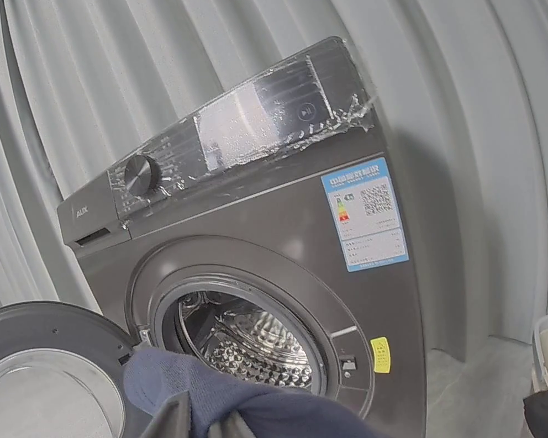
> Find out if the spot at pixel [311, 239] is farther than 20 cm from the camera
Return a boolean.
True
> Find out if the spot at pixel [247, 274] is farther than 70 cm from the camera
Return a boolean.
False
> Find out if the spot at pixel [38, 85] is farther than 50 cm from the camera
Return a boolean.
True
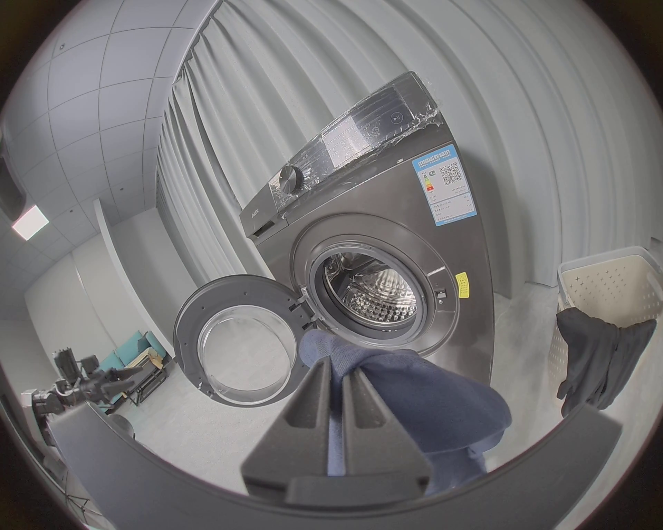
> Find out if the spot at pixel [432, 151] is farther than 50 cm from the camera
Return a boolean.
False
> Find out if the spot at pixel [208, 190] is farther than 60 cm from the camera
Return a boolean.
True
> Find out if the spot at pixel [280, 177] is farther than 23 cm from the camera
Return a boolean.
True
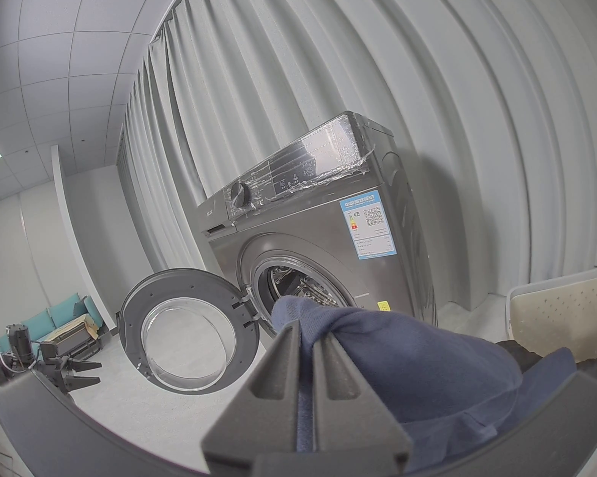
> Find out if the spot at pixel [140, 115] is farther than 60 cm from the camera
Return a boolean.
True
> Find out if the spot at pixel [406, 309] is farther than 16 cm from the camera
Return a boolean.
True
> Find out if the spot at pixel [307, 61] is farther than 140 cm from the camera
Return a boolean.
False
